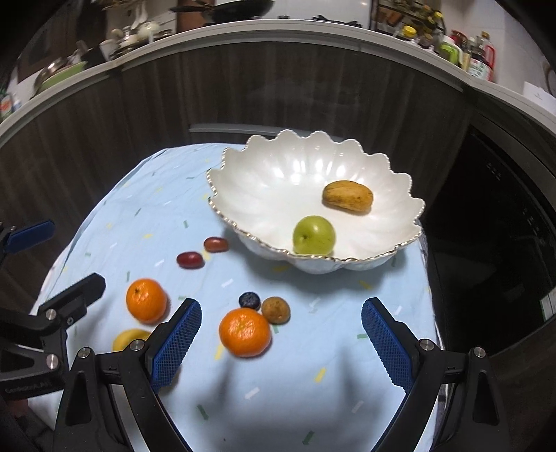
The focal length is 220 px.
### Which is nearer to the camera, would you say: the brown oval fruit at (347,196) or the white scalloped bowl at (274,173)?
brown oval fruit

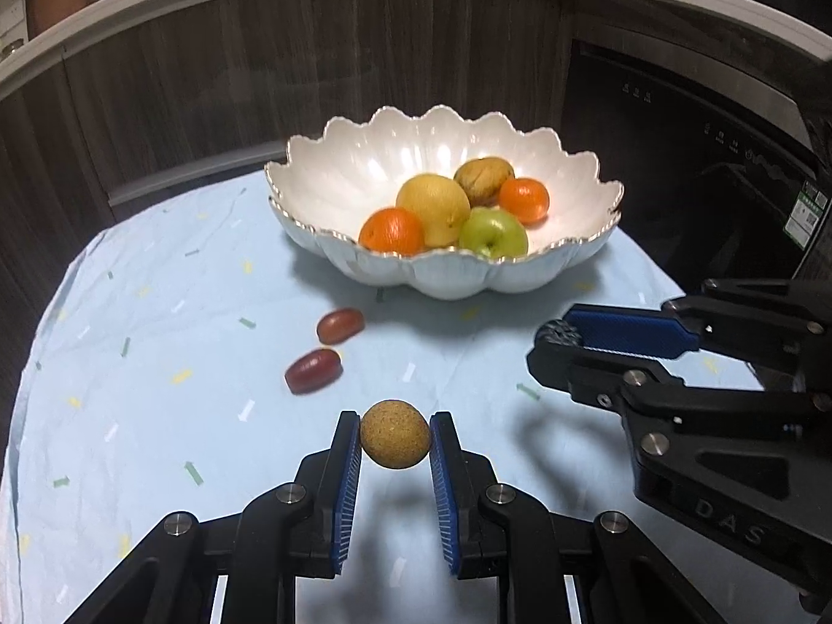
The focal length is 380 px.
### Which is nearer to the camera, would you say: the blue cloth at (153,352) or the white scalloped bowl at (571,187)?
blue cloth

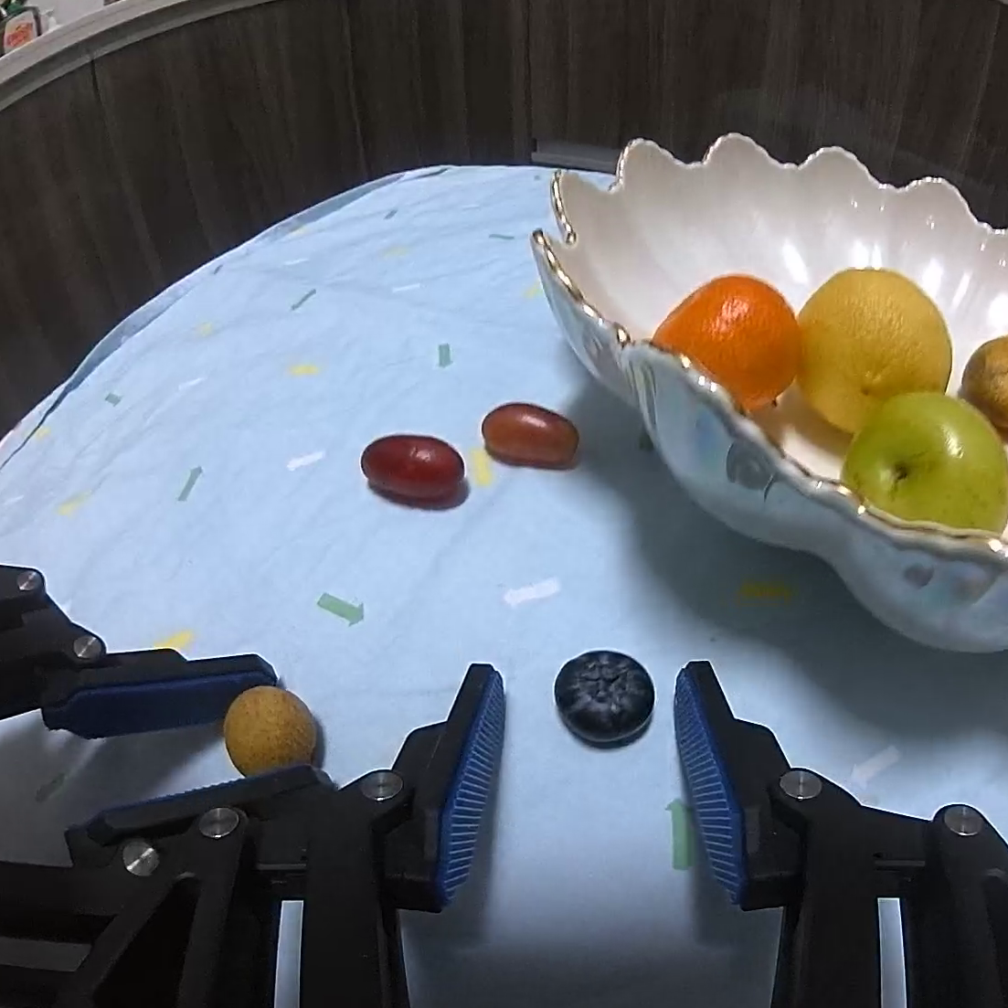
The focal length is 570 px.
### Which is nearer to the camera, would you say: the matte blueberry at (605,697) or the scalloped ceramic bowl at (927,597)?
scalloped ceramic bowl

